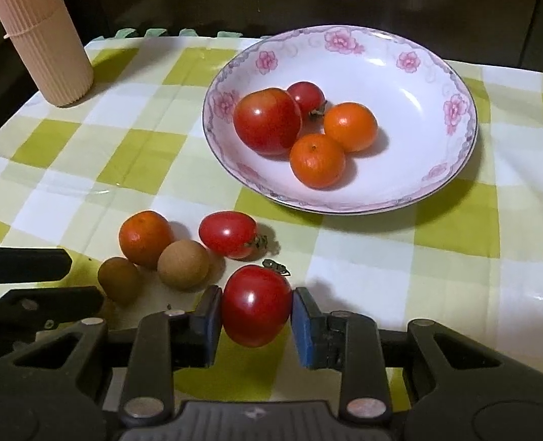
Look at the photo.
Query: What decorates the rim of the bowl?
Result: The rim has a pink band with flower designs on it.
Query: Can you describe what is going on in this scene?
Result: A black gripper is closed around or poised at a shiny red tomato on a table covered with a green and white checked cloth. More tomatoes, in red, orange and brownish shades, lie on the cloth nearby. Behind them is a white bowl that already has some tomatoes in it.
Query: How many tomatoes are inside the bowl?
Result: Four tomatoes.
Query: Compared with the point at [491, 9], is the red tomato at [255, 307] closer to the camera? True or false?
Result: True
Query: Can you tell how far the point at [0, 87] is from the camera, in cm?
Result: 33.7 centimeters
